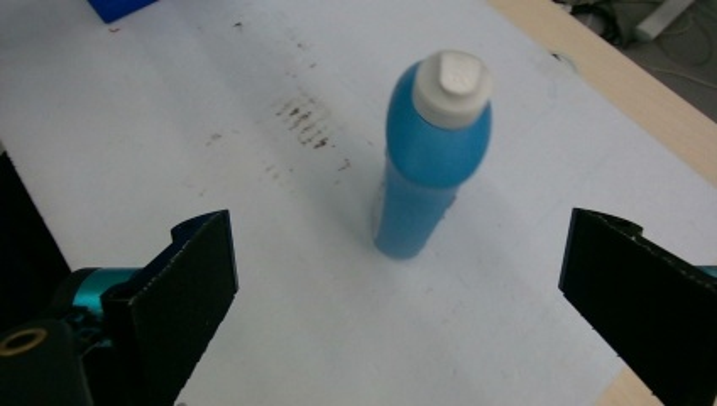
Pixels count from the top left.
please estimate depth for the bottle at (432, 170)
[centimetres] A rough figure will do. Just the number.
17

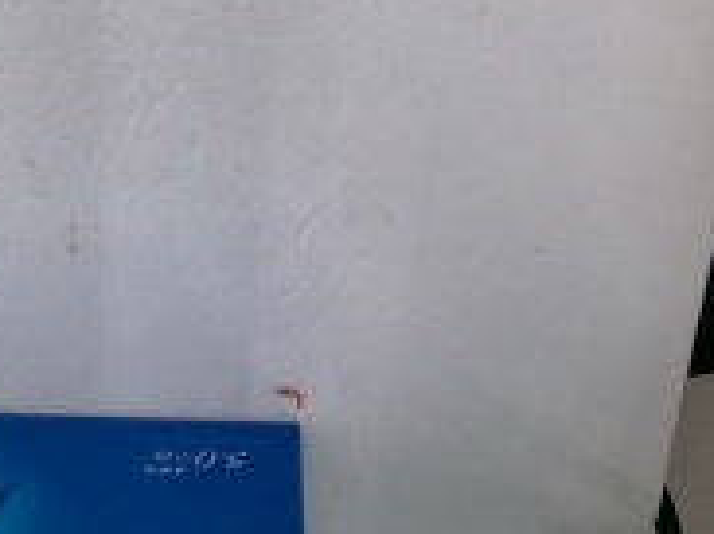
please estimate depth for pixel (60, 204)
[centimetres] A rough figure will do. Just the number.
28

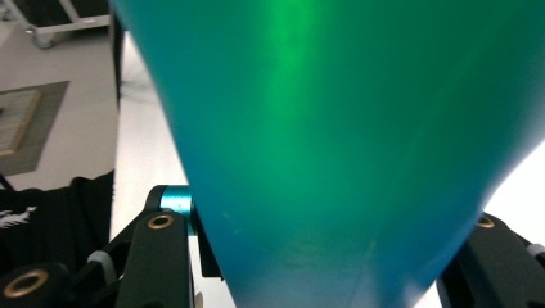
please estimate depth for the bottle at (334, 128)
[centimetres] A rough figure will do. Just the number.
4

